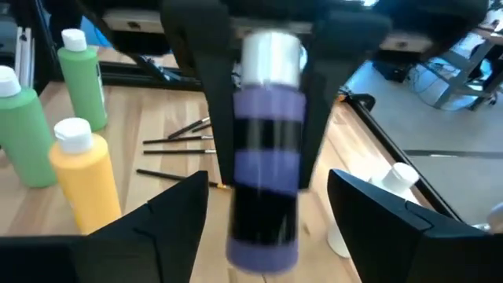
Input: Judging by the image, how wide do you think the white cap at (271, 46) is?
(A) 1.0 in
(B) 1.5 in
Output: A
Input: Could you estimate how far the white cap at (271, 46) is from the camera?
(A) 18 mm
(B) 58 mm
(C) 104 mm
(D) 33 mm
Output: C
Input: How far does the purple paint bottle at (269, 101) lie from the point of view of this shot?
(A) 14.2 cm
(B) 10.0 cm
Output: B
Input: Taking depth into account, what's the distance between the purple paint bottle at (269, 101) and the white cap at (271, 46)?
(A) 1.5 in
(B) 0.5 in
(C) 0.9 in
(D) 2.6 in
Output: C
